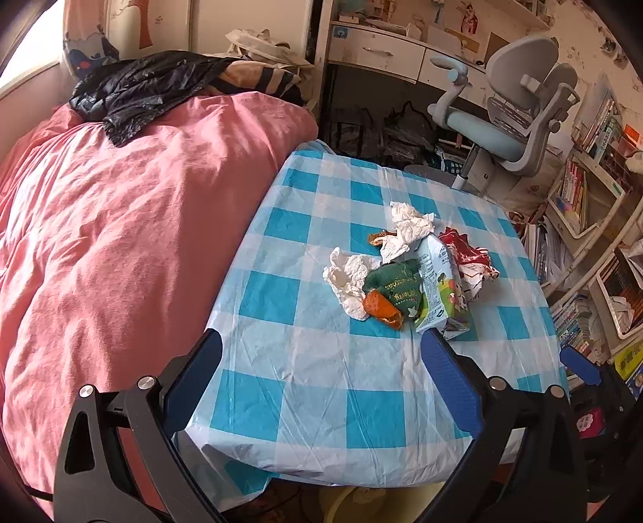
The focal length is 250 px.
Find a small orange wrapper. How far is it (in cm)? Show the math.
Position in the image: (382, 308)
Edges: (365, 295), (400, 328)
Size in the image = √((400 − 365)² + (328 − 295)²) = 48 px
True size ≈ 5.0 cm
Distance from the camera = focal length × true size ÷ size in the image = 250 × 5.0 ÷ 48 = 26.0 cm
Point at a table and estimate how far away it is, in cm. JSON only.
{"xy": [322, 386], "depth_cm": 19.7}
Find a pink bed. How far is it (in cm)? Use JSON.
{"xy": [133, 225], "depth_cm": 21.7}
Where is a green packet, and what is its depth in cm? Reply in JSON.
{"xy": [396, 288], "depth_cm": 25.3}
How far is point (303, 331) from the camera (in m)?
0.231
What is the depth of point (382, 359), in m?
0.222
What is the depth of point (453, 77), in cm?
50.8
